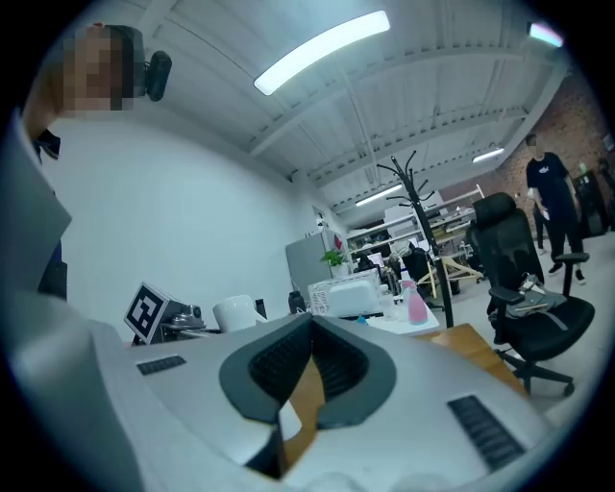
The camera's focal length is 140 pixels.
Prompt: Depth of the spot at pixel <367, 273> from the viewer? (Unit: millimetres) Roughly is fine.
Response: It's roughly 774 millimetres from the lens.

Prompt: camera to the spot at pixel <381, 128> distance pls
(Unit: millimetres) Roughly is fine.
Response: I'd say 1689 millimetres.

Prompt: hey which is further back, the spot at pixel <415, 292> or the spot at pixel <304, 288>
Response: Farther: the spot at pixel <304, 288>

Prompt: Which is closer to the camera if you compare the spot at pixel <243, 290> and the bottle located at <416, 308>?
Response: It's the bottle located at <416, 308>.

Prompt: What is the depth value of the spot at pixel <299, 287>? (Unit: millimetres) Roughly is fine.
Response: That's 1562 millimetres.

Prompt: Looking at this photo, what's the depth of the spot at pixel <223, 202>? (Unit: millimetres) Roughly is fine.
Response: The spot at pixel <223, 202> sits about 1159 millimetres away.

